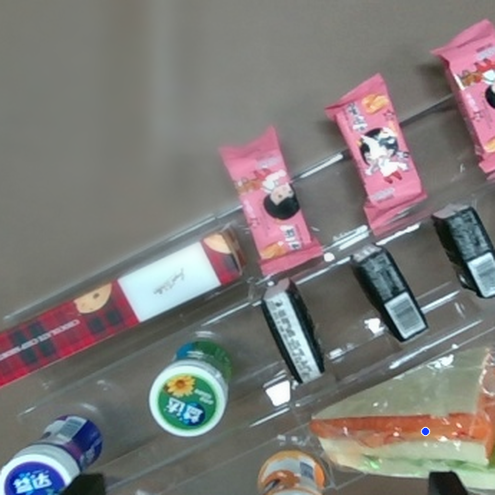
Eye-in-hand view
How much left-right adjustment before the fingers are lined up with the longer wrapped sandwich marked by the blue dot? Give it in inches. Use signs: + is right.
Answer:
+3.3
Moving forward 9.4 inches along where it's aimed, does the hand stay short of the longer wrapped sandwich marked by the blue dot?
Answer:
nope
